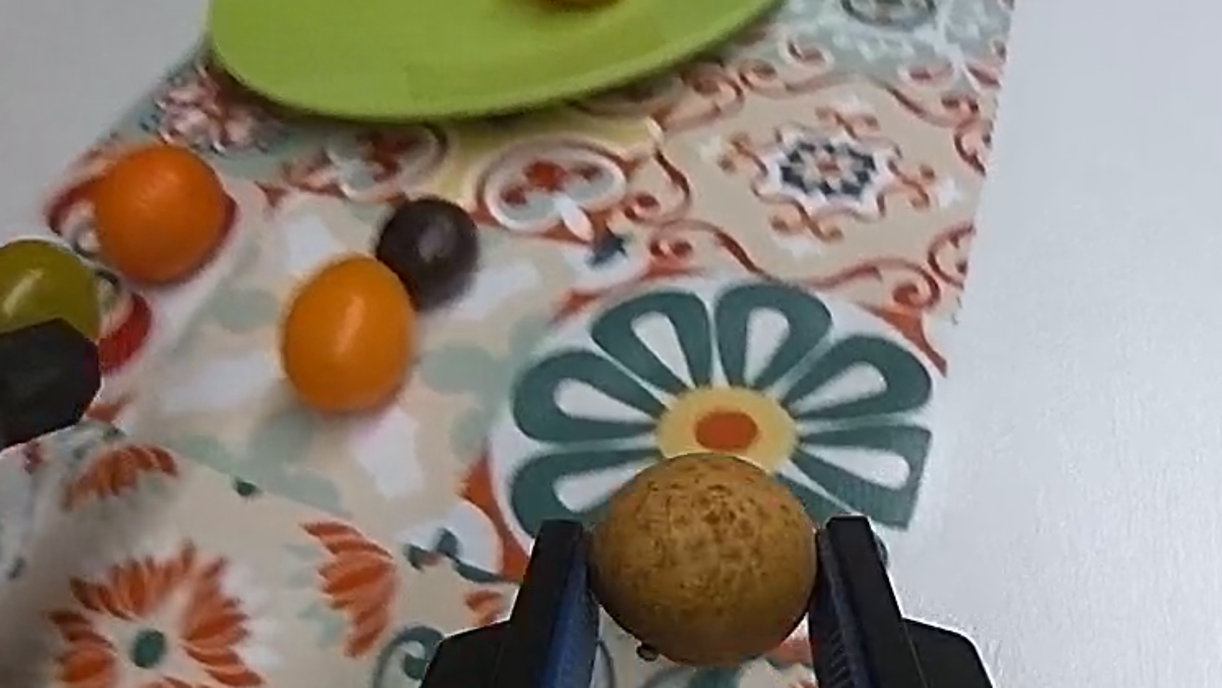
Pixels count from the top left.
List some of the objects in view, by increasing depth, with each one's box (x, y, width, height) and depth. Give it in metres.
1. orange fruit: [279, 256, 136, 159]; 0.207 m
2. dark purple fruit: [374, 197, 105, 112]; 0.233 m
3. orange fruit: [89, 143, 146, 141]; 0.238 m

